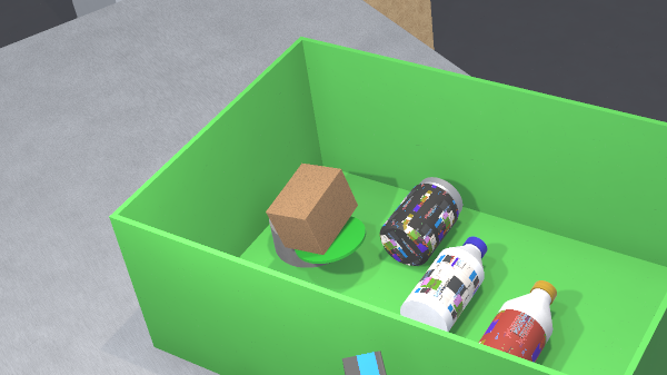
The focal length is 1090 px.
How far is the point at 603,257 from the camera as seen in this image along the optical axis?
1.39 metres

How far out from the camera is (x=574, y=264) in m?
1.39

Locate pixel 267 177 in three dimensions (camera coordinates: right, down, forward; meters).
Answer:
(-0.090, -0.014, 1.487)

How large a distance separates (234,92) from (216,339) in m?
0.61

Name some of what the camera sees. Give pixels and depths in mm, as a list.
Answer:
- bottle (447, 285): 1304 mm
- jar (421, 221): 1387 mm

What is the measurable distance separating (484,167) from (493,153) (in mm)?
32

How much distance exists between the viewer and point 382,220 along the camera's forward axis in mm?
1500

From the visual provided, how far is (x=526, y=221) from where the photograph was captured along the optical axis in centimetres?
145.3

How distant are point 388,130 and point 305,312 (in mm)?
421

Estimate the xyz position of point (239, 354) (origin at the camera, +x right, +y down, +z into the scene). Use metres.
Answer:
(-0.110, 0.195, 1.269)

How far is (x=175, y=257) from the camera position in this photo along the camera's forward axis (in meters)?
1.21

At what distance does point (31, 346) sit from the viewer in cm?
140.2

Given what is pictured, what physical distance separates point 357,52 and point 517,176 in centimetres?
26.4

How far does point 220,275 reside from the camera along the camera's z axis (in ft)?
3.88

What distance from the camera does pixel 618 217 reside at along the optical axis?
1.36 m
